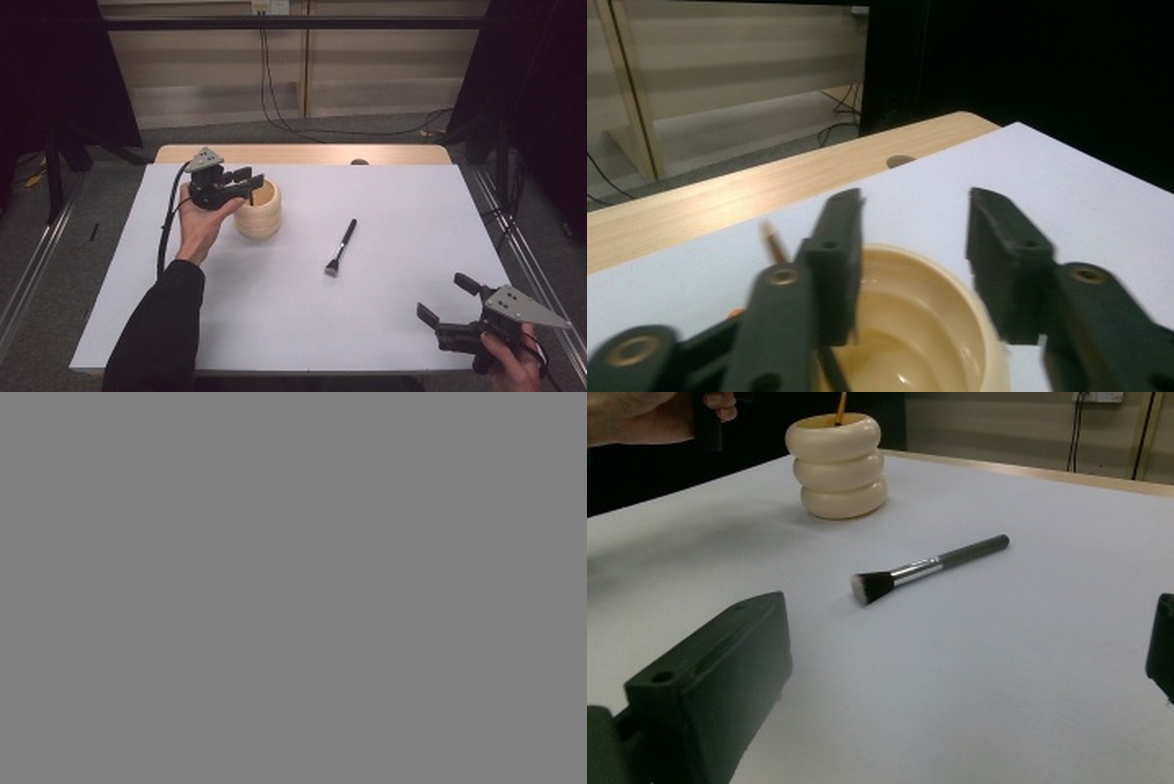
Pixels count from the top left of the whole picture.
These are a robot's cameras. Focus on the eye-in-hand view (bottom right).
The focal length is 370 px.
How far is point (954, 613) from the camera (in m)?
0.268
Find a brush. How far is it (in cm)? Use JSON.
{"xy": [928, 569], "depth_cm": 30.7}
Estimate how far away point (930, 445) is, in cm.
173.8
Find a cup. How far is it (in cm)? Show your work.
Position in the image: (837, 467)
Edge pixels: (794, 475), (879, 451)
Span in pixels = √((879 - 794)² + (475 - 451)²) = 88 px
Real span ≈ 9.6 cm
Distance = focal length × real span / span in pixels = 370 × 9.6 / 88 = 40.4 cm
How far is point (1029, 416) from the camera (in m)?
1.463
